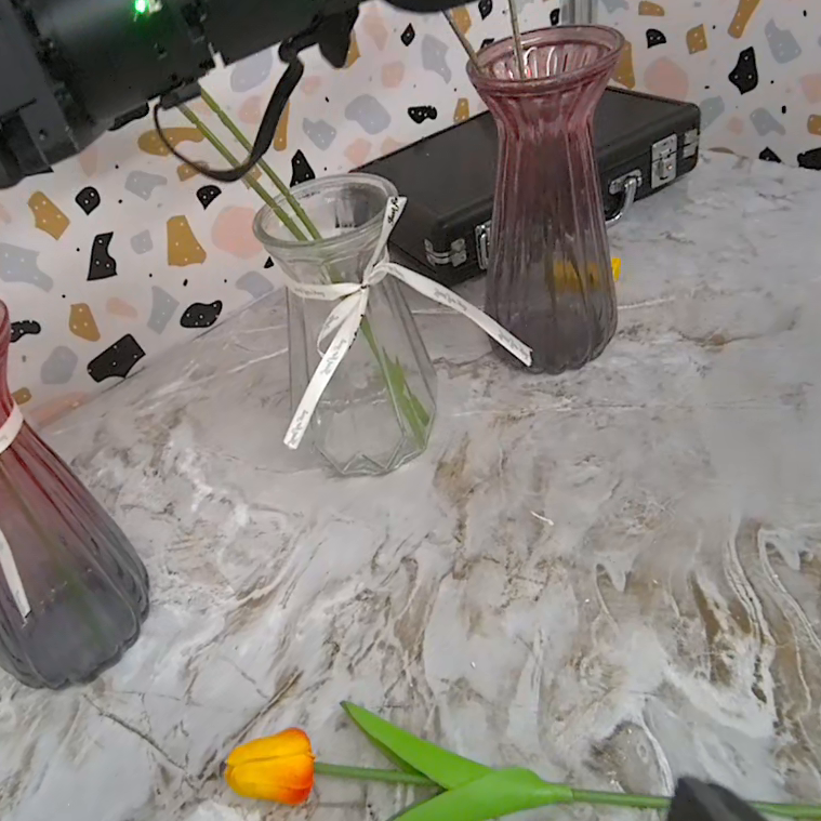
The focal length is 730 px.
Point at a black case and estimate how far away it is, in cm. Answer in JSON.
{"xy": [442, 169], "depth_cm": 71.1}
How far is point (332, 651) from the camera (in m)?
0.427
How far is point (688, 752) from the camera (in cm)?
34.5
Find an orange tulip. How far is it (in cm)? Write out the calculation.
Location: (269, 769)
Opposite edges: (229, 755), (314, 771)
Apparent size = sqrt((314 - 229)**2 + (771 - 755)**2) = 86 px
True size ~ 4.2 cm
Depth = focal length * true size / apparent size = 730 * 4.2 / 86 = 35.7 cm
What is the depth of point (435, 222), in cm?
63.8
